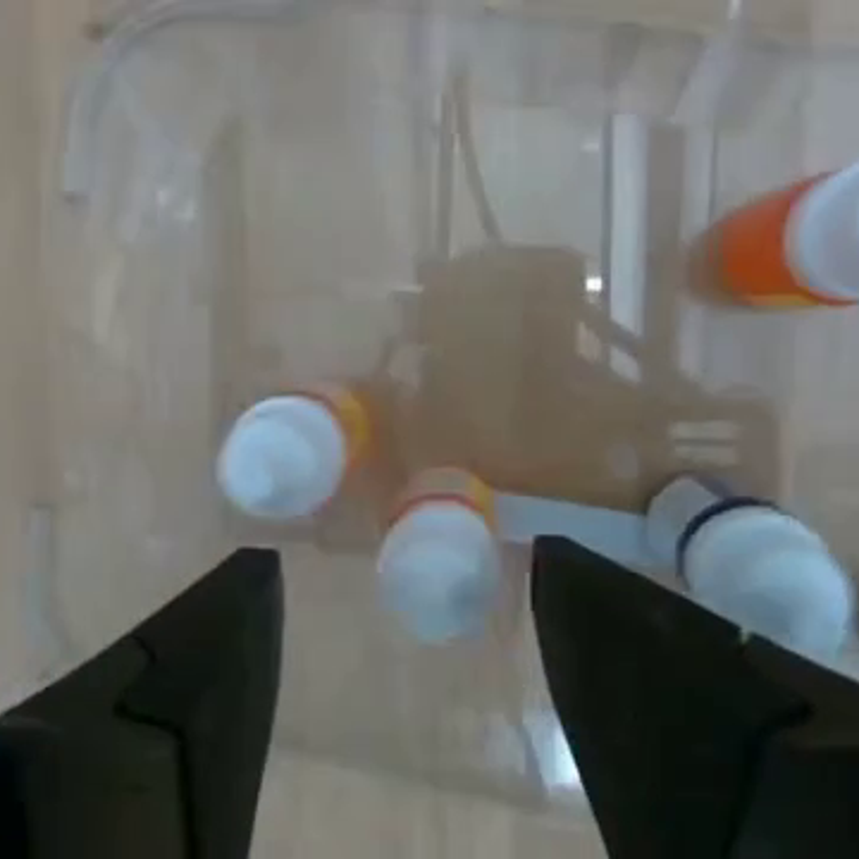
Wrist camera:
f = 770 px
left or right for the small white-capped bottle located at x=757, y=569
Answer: Right.
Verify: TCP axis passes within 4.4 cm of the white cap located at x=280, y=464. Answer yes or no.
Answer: Yes.
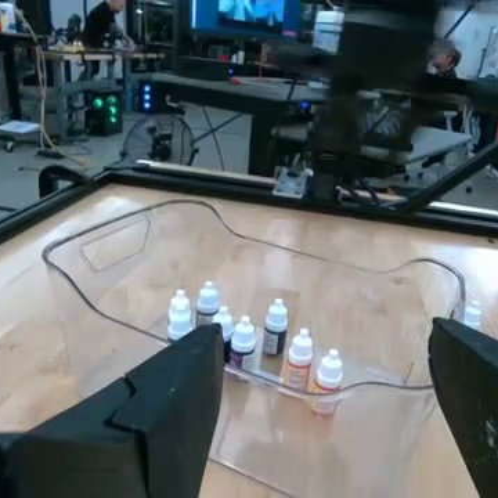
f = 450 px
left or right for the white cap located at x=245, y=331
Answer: Left.
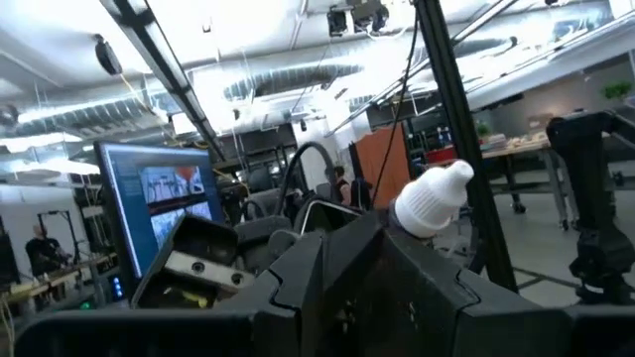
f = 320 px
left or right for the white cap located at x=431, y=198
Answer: Right.
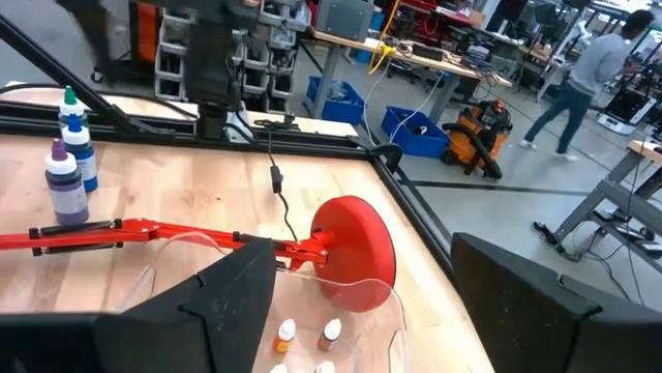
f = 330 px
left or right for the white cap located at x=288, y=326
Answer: Left.
